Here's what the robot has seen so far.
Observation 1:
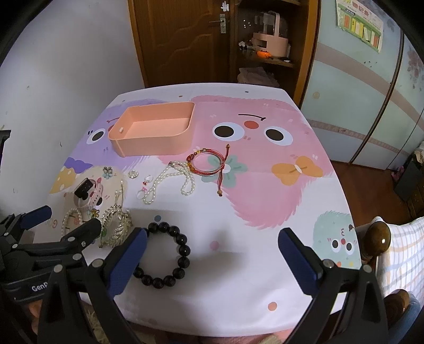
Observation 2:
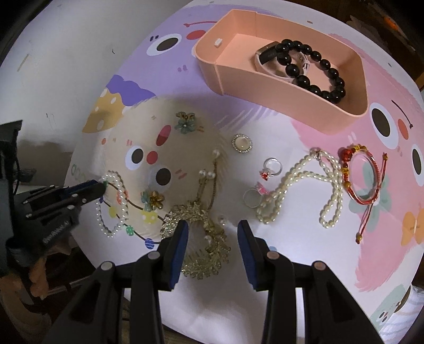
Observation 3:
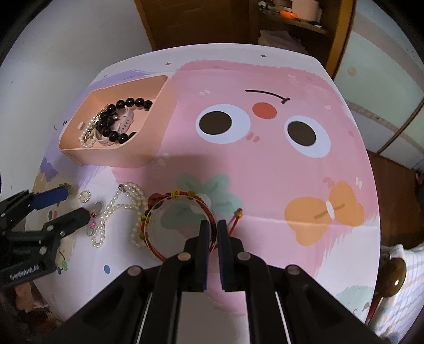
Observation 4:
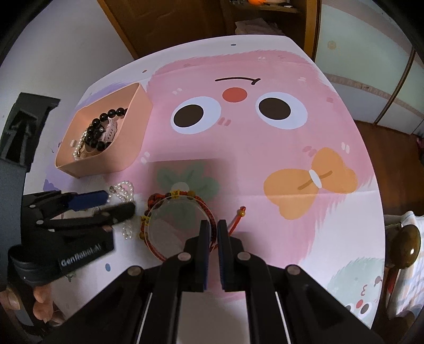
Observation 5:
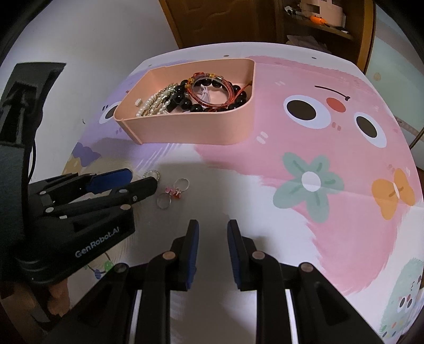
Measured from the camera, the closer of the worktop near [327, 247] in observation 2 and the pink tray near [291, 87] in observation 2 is the pink tray.
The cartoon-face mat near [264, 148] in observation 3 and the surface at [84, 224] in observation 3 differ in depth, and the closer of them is the surface at [84, 224] in observation 3.
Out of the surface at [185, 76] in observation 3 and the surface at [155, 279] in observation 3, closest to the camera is the surface at [155, 279] in observation 3.
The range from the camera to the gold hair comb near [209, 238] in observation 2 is thirteen centimetres.
